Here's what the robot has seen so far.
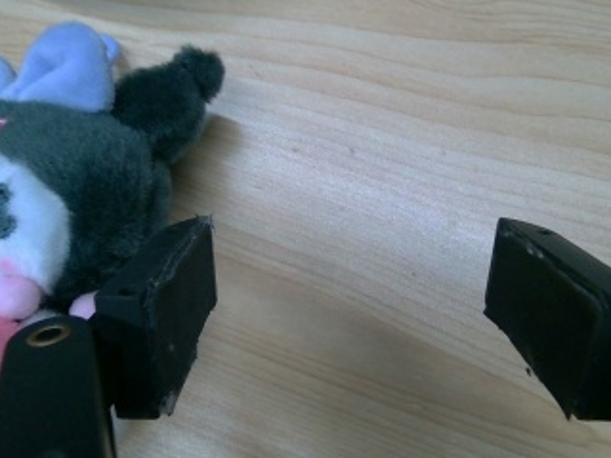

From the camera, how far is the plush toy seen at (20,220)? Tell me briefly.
Around 9.0cm.

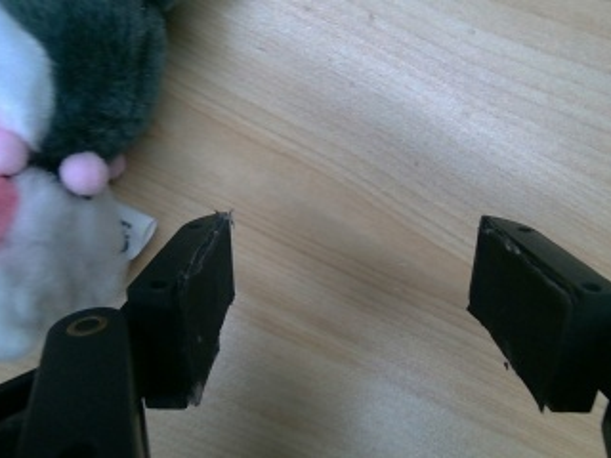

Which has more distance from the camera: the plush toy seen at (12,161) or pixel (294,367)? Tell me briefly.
Pixel (294,367) is deeper.

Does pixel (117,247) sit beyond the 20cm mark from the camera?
no

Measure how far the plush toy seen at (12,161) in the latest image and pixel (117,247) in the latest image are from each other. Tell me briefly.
Roughly 3.4cm.

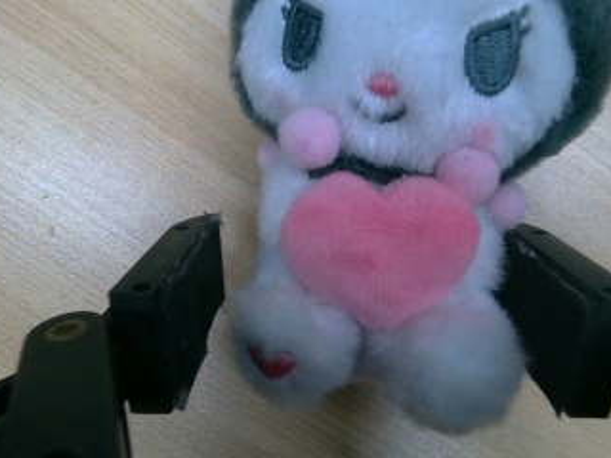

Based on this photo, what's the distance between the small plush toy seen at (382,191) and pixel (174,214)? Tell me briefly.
Straight line: 6.7cm.

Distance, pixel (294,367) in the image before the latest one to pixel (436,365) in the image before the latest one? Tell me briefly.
roughly 4.7cm

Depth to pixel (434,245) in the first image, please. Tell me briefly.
13.9cm.

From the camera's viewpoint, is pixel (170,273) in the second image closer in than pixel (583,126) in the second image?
yes

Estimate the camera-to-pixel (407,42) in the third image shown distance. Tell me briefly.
I'd estimate 6.2cm.

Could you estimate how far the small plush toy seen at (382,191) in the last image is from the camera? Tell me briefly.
It's roughly 6.6cm from the lens.

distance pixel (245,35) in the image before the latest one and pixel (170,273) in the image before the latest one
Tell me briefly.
About 8.8cm.

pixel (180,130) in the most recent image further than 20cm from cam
no

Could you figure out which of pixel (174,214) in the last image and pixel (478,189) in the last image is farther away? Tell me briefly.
The farther one is pixel (174,214) in the last image.

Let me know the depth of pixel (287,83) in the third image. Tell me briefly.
It's roughly 7.1cm from the lens.

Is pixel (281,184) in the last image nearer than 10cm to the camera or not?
yes

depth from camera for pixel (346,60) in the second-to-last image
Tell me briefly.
Estimated at 13.0cm.

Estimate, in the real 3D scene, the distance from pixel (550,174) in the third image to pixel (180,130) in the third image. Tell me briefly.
My estimate is 10.2cm.

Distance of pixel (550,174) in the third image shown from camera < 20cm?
yes

